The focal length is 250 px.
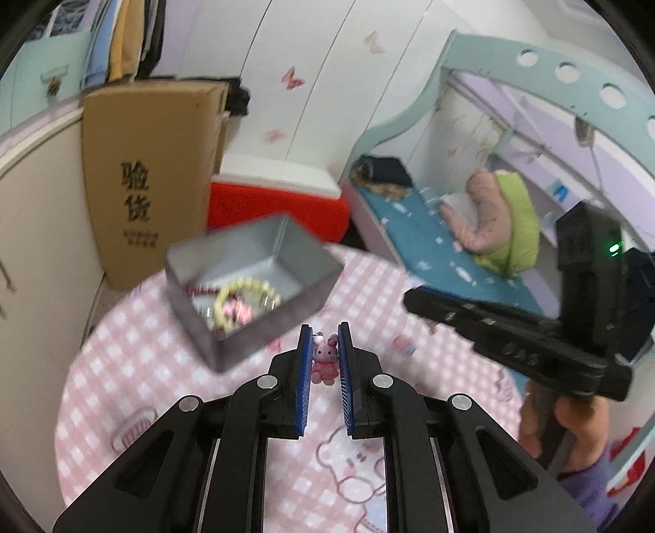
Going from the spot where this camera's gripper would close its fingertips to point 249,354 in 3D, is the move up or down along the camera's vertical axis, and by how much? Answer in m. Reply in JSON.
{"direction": "down", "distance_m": 0.038}

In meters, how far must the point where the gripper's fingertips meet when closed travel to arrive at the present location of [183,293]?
0.110

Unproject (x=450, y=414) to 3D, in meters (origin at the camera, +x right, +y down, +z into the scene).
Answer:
(0.039, 0.043, 0.062)

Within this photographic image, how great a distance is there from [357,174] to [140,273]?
1.251m

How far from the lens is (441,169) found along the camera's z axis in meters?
1.684

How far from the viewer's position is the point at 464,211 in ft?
4.571

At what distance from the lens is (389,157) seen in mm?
1427

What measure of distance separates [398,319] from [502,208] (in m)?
1.365

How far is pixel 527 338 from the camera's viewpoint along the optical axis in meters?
0.088

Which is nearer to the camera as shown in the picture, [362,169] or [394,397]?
[394,397]

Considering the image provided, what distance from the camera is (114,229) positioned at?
0.685m

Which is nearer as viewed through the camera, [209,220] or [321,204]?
[209,220]

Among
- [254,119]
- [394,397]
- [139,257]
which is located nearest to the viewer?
[394,397]

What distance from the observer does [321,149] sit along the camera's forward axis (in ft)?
4.660

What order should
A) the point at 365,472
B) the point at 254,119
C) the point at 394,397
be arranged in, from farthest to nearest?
the point at 254,119
the point at 365,472
the point at 394,397

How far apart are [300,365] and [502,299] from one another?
4.660 feet

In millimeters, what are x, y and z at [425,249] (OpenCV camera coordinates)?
(494, -114, 1142)

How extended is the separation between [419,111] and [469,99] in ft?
1.525

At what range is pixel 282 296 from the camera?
0.282 metres

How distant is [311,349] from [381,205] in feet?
4.277

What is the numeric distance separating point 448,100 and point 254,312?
1.826 metres

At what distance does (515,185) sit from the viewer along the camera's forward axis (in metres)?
1.179

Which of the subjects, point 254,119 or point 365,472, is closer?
point 365,472

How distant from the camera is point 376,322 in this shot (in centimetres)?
30.3

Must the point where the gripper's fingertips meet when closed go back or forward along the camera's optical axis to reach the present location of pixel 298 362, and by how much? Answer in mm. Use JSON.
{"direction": "back", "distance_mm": 39}

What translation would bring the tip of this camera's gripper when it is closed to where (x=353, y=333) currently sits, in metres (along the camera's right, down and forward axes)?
(0.034, 0.033, 0.149)

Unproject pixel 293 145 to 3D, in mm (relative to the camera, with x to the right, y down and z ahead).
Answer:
(-174, -758, 1364)
